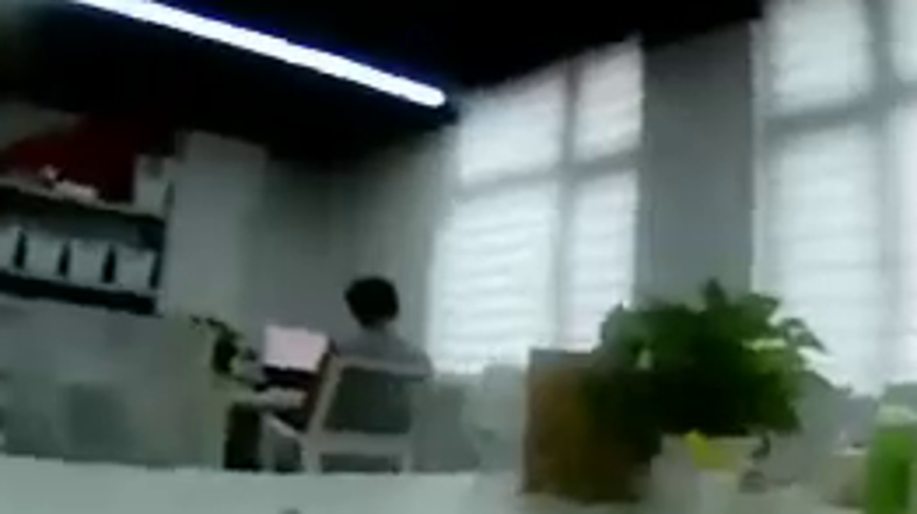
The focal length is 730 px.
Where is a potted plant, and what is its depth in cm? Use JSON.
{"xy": [694, 379], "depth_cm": 108.0}
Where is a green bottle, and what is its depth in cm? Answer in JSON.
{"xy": [897, 442], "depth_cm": 78.1}
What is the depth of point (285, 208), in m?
5.550
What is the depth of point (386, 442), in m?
2.604
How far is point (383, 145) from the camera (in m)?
5.645
